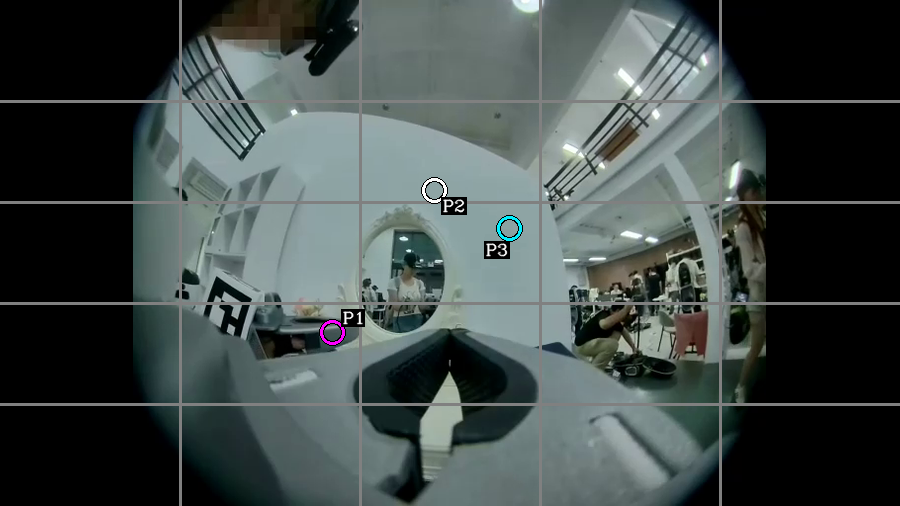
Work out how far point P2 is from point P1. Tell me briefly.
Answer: Approximately 917 mm.
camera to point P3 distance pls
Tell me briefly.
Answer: Roughly 904 mm from the viewpoint.
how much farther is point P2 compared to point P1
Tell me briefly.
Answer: Approximately 771 mm.
